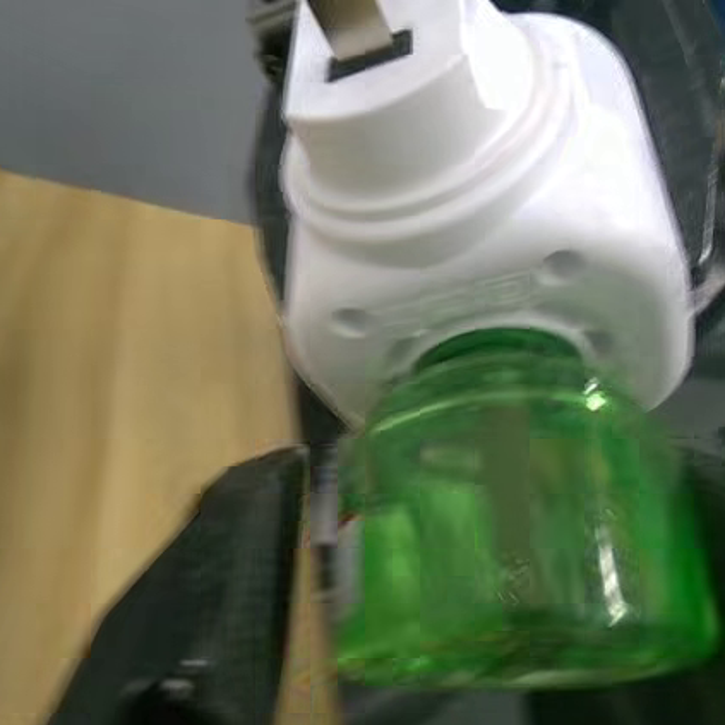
How wide does the squat translucent green liquid bottle measure? Roughly is fine.
4 cm

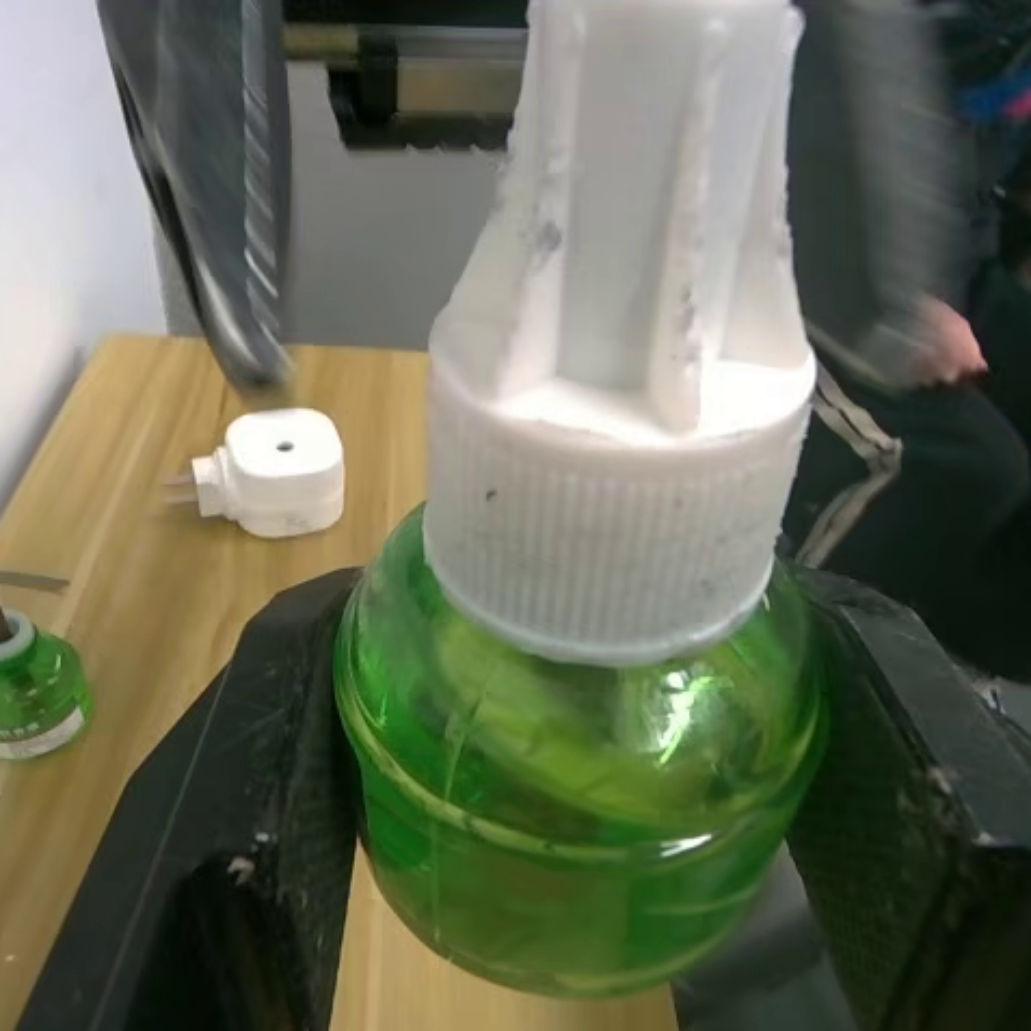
How wide does the white mosquito repellent heater measure? Roughly is fine.
7 cm

